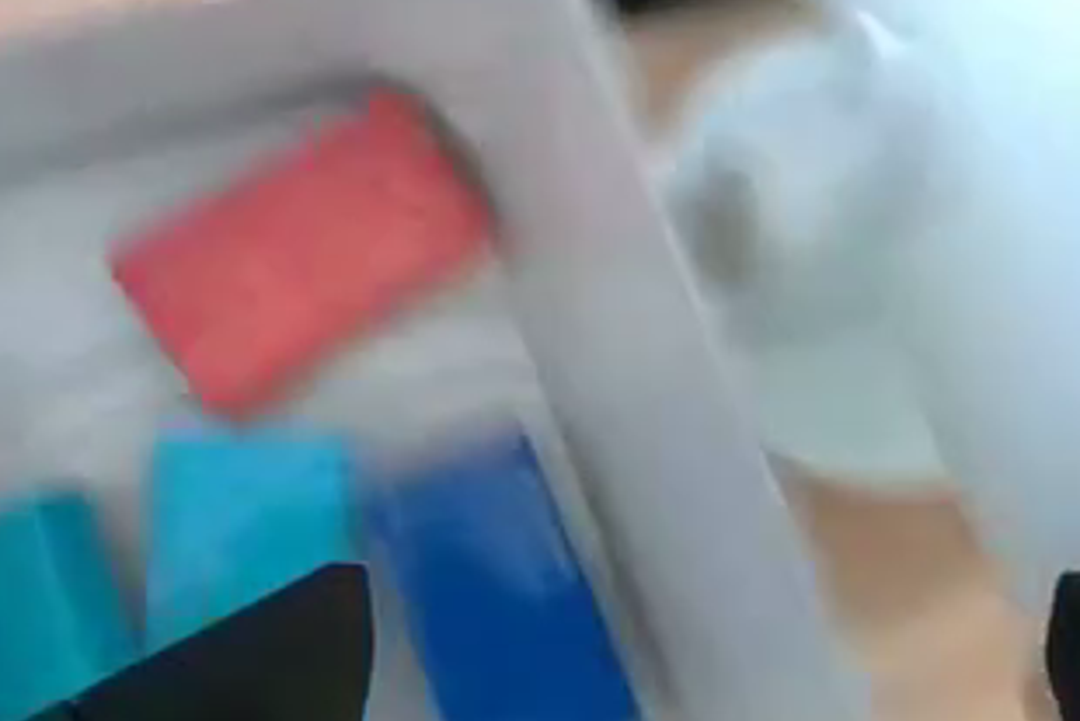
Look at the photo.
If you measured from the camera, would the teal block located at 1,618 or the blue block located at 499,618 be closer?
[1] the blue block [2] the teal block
[2] the teal block
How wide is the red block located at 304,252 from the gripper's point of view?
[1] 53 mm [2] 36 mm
[2] 36 mm
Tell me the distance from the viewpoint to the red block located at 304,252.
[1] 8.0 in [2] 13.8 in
[1] 8.0 in
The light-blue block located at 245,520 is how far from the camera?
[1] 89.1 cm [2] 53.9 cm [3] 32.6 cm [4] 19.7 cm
[4] 19.7 cm
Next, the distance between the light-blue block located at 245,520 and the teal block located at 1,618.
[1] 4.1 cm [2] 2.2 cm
[1] 4.1 cm
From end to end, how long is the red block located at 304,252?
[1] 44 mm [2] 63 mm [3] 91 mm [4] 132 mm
[2] 63 mm
